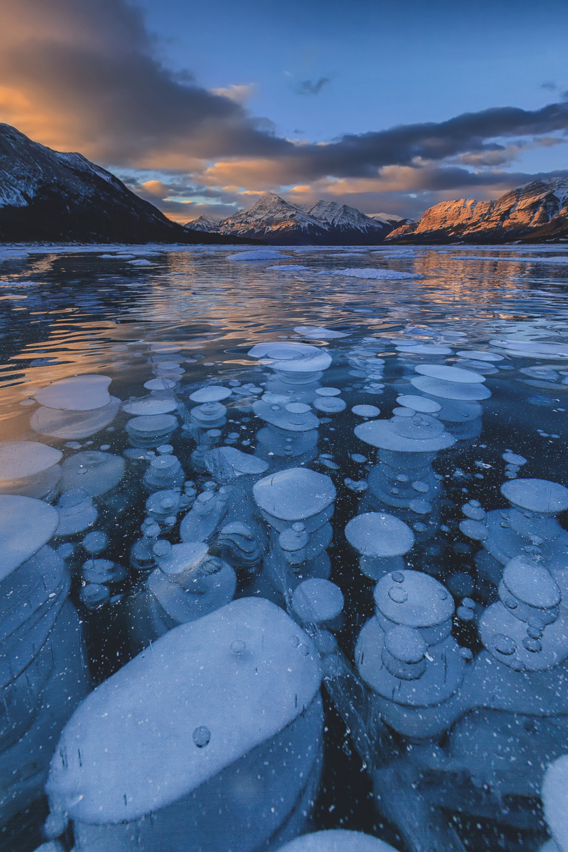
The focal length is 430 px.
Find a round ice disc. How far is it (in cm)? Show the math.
Location: (76, 394)
Edges: (34, 397), (107, 390)
Size in the image = √((107 - 34)² + (397 - 390)²) = 73 px
Physical size ≈ 42.0 cm
Distance = focal length × physical size / size in the image = 430 × 42.0 / 73 = 247.4 cm
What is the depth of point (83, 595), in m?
1.606
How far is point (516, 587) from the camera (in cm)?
161.5
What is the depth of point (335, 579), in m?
1.652
